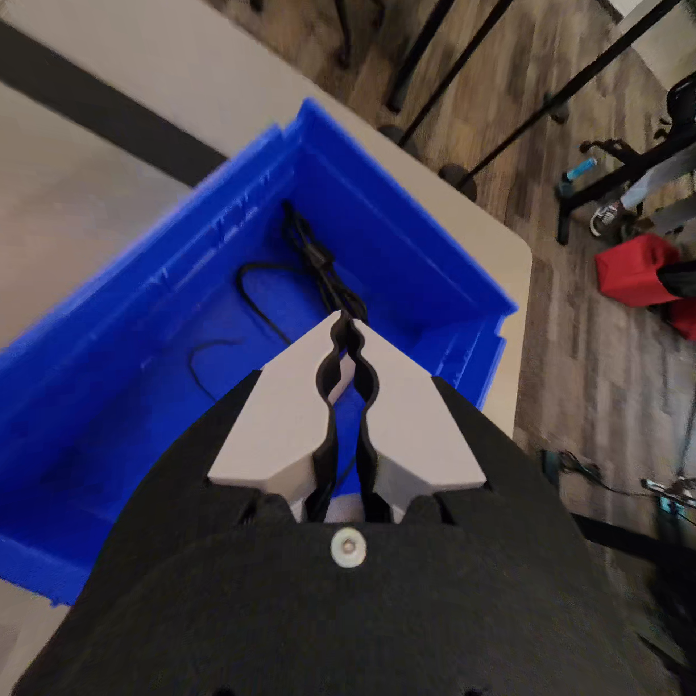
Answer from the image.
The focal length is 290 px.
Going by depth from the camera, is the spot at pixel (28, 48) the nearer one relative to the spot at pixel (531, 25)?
Yes
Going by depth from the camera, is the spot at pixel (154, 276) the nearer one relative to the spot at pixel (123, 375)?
Yes
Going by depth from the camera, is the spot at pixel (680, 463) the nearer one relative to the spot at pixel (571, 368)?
No
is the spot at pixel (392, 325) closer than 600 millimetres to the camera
Yes
